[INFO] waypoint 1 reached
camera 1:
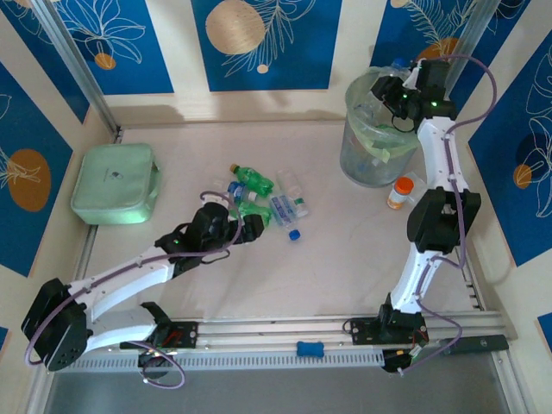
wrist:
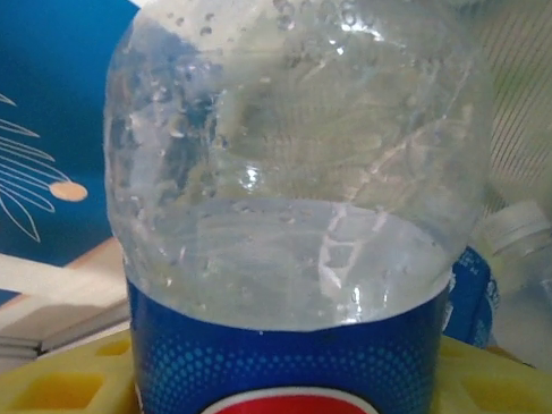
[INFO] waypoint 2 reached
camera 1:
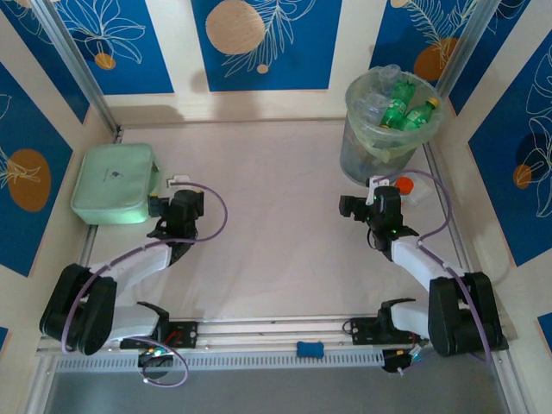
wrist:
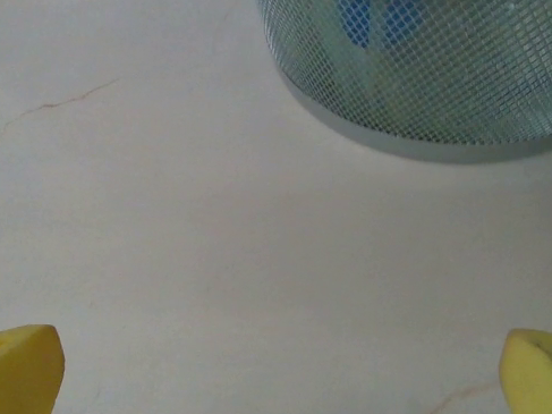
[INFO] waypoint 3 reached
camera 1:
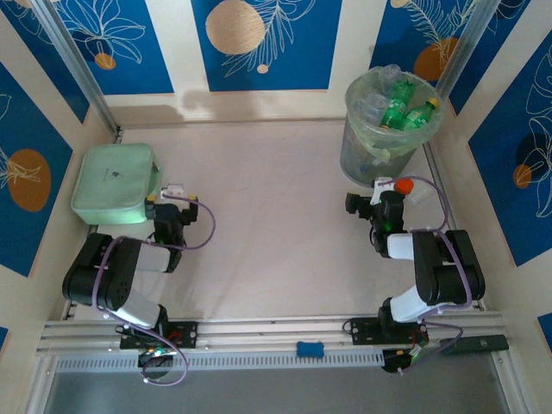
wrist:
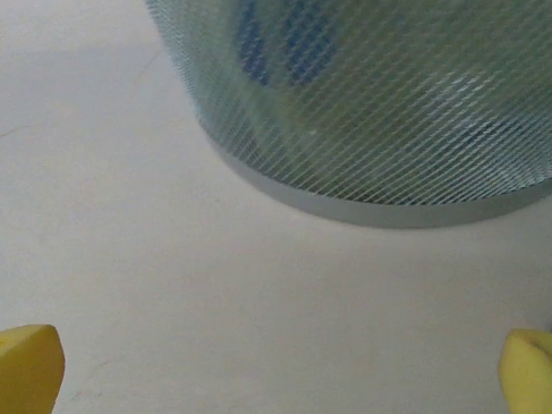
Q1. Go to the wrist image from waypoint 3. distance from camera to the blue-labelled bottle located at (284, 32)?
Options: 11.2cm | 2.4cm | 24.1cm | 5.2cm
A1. 11.2cm

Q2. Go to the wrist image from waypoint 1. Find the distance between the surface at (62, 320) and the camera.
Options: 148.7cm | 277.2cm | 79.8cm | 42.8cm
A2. 79.8cm

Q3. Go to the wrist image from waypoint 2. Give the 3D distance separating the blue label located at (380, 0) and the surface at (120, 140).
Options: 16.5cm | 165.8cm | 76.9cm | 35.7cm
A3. 16.5cm

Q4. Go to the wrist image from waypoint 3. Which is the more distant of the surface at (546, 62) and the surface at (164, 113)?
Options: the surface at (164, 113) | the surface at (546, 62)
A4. the surface at (164, 113)

